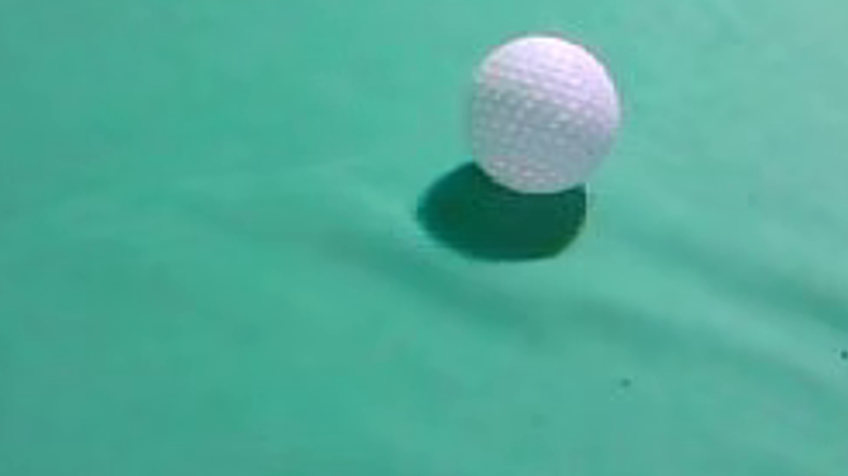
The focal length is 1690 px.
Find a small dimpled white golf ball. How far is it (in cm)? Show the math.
Pixel: (549, 105)
Endpoints: (544, 36), (544, 191)
Span in the image = 191 - 36 = 155 px
Actual span ≈ 3.9 cm
Depth = focal length * actual span / span in the image = 1690 * 3.9 / 155 = 42.5 cm
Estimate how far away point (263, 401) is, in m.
0.387
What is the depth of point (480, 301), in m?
0.412
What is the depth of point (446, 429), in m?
0.380
